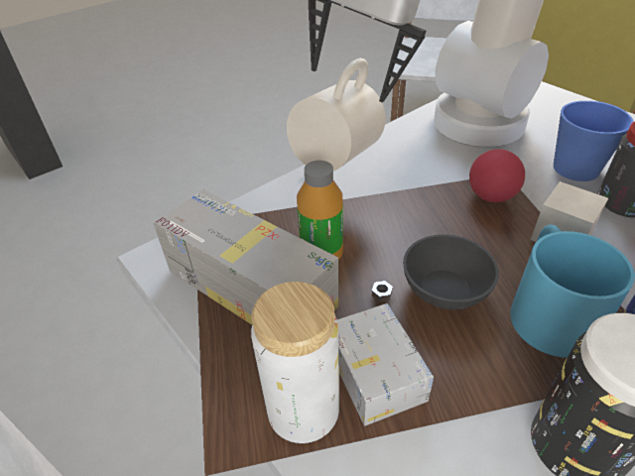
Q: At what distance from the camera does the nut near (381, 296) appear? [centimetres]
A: 50.8 cm.
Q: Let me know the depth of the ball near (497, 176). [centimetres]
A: 58.4 cm.
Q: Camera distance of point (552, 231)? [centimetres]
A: 48.0 cm.
